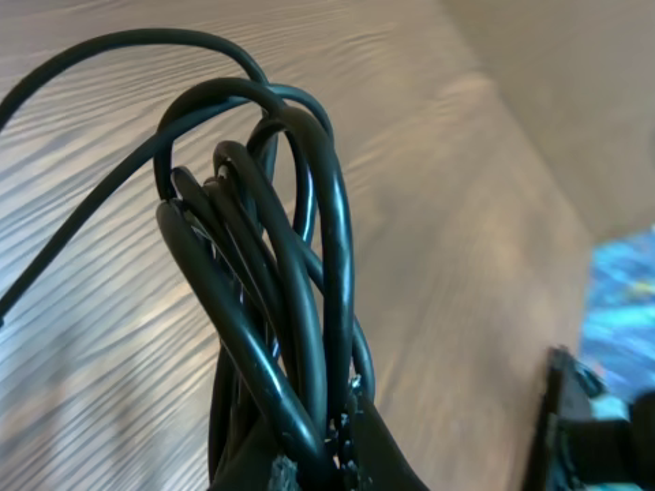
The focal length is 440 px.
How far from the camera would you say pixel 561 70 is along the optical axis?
792 mm

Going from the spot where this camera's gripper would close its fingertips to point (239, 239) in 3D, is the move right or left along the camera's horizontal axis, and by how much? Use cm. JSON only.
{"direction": "left", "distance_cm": 1.7}

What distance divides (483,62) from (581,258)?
41.6cm

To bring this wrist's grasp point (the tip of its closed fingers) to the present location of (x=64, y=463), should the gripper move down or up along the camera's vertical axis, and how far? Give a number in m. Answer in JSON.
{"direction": "down", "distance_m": 0.074}

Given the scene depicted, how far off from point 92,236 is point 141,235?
0.030 metres

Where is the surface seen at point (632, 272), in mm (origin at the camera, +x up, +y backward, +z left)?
(-56, -922, -641)

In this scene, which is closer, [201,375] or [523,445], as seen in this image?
[201,375]

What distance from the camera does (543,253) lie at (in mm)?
704

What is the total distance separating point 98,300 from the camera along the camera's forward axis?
0.255 metres

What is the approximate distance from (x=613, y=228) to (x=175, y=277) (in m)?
0.904

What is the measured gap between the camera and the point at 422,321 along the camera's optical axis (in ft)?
1.449

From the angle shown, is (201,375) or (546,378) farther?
(546,378)

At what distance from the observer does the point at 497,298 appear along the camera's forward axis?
55.5 centimetres

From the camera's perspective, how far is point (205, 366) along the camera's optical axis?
281mm

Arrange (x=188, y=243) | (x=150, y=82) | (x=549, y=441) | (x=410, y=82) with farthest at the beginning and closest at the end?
(x=410, y=82), (x=549, y=441), (x=150, y=82), (x=188, y=243)

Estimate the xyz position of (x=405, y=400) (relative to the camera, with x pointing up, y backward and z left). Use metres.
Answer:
(-0.135, -0.386, -0.068)

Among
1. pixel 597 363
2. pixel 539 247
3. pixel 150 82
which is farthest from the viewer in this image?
pixel 597 363

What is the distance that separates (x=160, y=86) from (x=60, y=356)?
210 mm

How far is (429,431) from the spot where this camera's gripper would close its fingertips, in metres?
0.335

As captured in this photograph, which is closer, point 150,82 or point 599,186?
point 150,82

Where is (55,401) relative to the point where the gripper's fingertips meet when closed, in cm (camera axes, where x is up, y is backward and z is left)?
(-4.6, -12.8, 13.8)

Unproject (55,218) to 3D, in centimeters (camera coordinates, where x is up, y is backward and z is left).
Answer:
(1.5, -25.5, 15.8)

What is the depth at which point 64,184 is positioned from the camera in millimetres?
266

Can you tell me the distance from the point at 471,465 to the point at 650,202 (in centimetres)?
69.5

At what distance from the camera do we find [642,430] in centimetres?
39.2

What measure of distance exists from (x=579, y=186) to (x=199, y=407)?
2.844ft

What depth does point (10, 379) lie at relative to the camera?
21.5 cm
